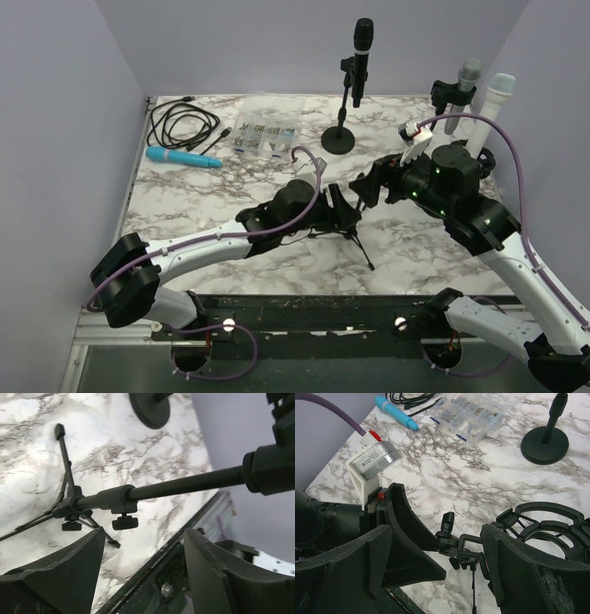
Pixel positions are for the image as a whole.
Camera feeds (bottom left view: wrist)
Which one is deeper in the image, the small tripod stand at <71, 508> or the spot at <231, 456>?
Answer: spot at <231, 456>
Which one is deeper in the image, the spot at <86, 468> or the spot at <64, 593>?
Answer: spot at <86, 468>
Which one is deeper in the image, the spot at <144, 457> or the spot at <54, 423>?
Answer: spot at <144, 457>
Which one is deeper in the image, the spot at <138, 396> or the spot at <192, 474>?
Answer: spot at <192, 474>
